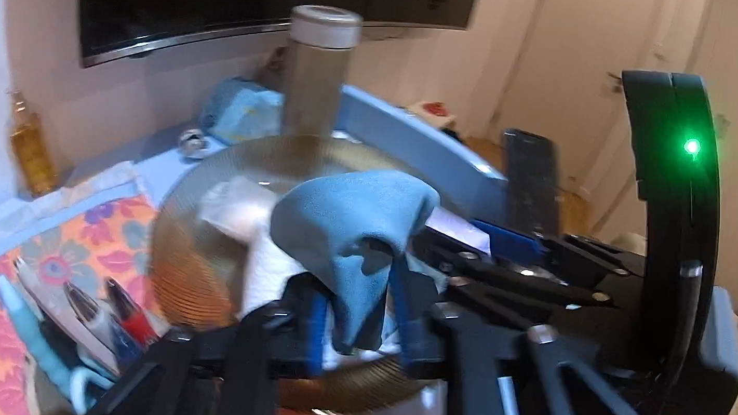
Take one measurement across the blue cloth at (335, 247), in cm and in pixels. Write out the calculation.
True span ≈ 4.3 cm
Opposite edges: (270, 220), (389, 270)
Span in pixels = sqrt((389 - 270)^2 + (270 - 220)^2) = 129 px
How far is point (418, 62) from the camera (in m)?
0.987
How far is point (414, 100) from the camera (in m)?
1.128
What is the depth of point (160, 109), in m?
0.393
